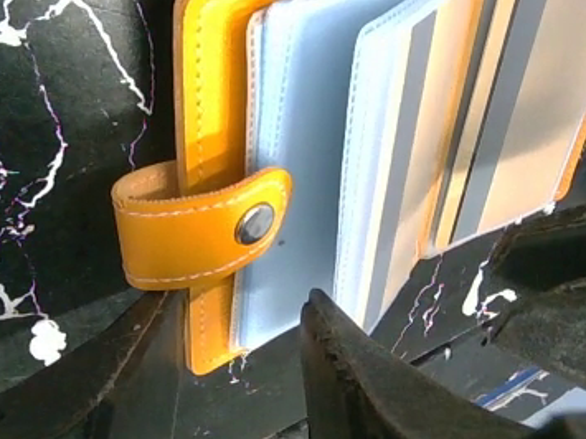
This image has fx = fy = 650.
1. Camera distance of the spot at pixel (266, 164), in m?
0.131 m
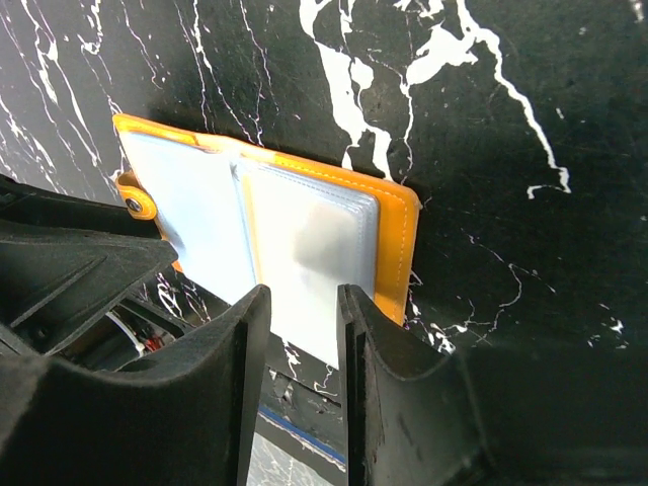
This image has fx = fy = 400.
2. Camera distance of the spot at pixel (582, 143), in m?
0.092 m
